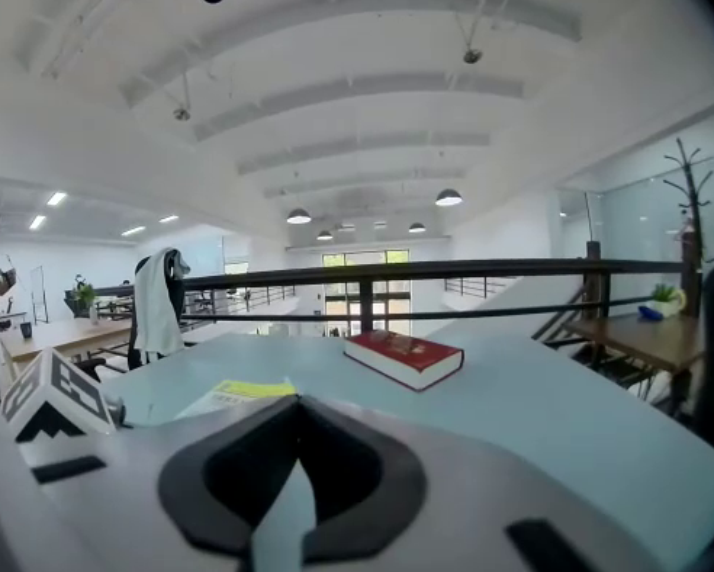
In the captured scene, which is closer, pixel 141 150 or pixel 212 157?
pixel 141 150

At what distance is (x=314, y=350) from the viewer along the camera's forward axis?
2.183 ft

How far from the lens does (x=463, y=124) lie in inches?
143.26

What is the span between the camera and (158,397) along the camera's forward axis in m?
0.314

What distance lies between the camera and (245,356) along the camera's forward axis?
603 millimetres

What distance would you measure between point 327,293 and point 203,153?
17.717ft

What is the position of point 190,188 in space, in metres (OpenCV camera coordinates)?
(-2.755, -1.745, 2.890)

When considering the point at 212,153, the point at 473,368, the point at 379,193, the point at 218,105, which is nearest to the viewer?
the point at 473,368

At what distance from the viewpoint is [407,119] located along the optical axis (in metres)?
3.560

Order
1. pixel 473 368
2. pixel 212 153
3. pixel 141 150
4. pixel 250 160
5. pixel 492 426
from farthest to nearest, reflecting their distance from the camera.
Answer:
1. pixel 250 160
2. pixel 212 153
3. pixel 141 150
4. pixel 473 368
5. pixel 492 426

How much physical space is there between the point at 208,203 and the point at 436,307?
6547 millimetres

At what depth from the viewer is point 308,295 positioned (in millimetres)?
7366

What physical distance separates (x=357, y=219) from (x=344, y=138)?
2610mm

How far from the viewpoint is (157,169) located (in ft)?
7.200

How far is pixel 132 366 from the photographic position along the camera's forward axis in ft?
2.327

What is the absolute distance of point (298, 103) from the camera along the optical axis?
2733 millimetres

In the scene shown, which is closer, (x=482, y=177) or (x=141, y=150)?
(x=141, y=150)

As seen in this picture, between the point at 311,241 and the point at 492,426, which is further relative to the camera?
the point at 311,241

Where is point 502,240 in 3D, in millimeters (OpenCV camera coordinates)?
(3101, -951, 4384)

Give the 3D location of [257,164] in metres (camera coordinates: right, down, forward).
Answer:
(-2.096, -2.747, 4.185)

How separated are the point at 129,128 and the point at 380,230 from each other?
19.840ft

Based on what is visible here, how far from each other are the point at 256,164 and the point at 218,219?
5.255ft

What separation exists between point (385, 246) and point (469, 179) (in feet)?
9.331
